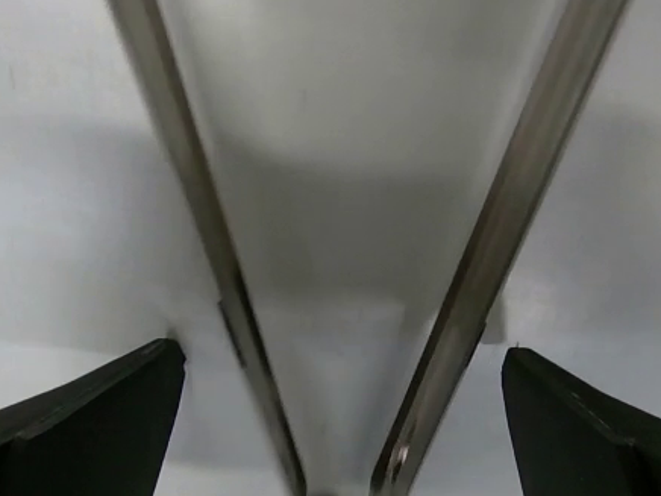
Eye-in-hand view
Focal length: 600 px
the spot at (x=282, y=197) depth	5.3 in
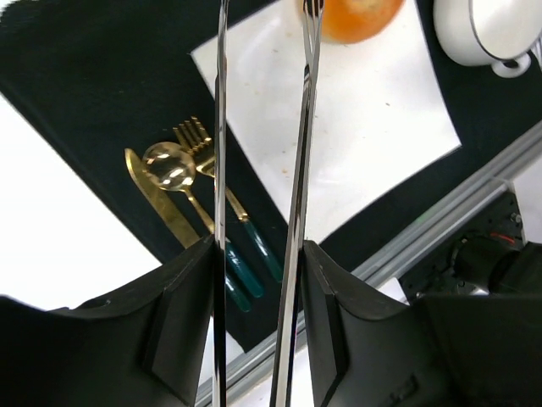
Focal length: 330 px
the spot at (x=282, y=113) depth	11.8 in
